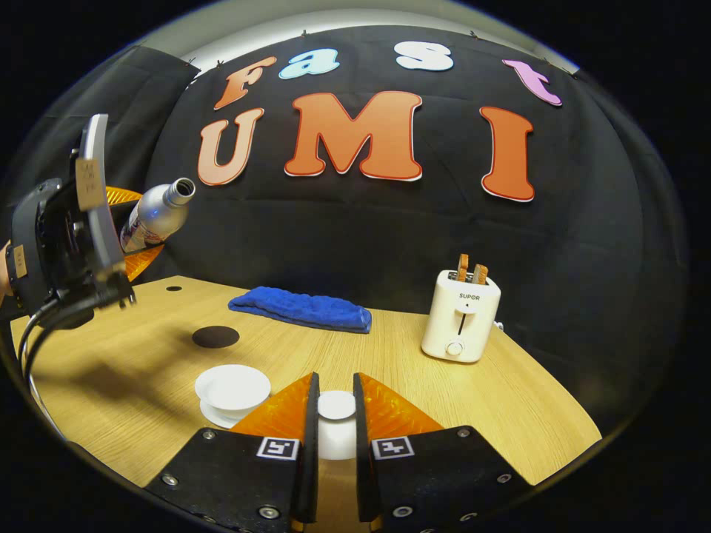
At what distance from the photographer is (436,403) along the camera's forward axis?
0.259 m

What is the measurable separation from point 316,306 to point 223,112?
81.0cm

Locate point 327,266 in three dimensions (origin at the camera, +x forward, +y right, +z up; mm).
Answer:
(600, -70, -1)

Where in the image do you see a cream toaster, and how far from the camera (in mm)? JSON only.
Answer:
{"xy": [461, 314], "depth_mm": 348}

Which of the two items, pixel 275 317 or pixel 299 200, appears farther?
pixel 299 200

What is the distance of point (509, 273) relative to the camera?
501mm

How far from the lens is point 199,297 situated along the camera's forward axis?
0.550 meters

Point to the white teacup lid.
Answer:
[336,406]

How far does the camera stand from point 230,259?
2.138 feet

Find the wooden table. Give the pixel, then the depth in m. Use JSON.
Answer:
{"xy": [487, 400], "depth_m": 0.251}

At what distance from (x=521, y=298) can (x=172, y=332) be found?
0.815m

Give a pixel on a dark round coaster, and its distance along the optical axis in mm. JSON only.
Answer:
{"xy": [215, 336], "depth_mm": 372}

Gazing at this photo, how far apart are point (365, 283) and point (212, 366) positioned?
413 mm

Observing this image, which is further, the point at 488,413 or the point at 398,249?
the point at 398,249

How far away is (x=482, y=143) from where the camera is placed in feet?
1.398

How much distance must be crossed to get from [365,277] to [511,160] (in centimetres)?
50.5

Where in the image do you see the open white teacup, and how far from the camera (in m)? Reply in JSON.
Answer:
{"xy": [232, 387], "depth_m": 0.195}

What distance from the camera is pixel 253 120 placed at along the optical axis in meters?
0.539

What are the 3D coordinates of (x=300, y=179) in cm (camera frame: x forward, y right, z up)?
(55.5, -13.6, 25.4)

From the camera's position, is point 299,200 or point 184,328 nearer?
point 184,328

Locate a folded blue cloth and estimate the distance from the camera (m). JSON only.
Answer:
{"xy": [301, 309], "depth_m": 0.506}

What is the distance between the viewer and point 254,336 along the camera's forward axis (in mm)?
406

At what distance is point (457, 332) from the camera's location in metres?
0.355
